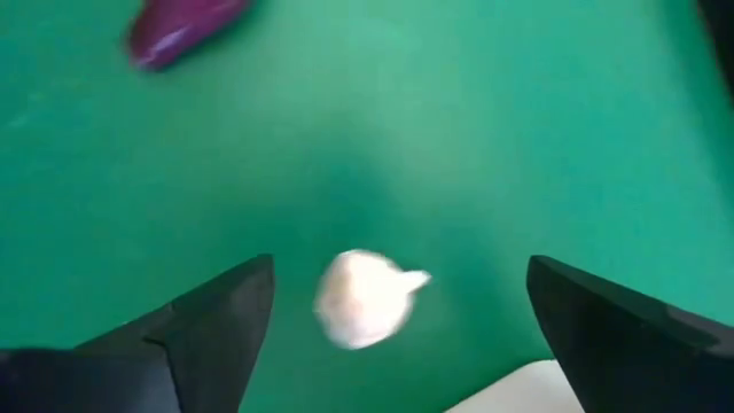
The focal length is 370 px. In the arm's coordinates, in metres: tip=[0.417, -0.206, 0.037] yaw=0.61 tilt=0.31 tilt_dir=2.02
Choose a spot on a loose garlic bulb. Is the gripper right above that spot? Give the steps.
Loose garlic bulb: pixel (362, 298)
Going straight down, the gripper lands at: (392, 250)
Gap right in the image ≈ -0.012 m
Gap up in the image ≈ -0.010 m
Image right, in the arm's axes = (cos(yaw), sin(yaw)) = (cos(0.61), sin(0.61)) = (0.820, 0.573)
Image up, in the arm's axes = (-sin(yaw), cos(yaw)) = (-0.573, 0.820)
Move = gap right × image right + gap up × image up = -0.012 × (0.820, 0.573) + (-0.010) × (-0.573, 0.820) = (-0.004, -0.015) m
New position = tip + move = (0.417, -0.206) + (-0.004, -0.015) = (0.413, -0.221) m
Length of the move = √((-0.004)² + (-0.015)²) = 0.016 m
Lined up (within 0.02 m)? 0.016 < 0.02, so yes
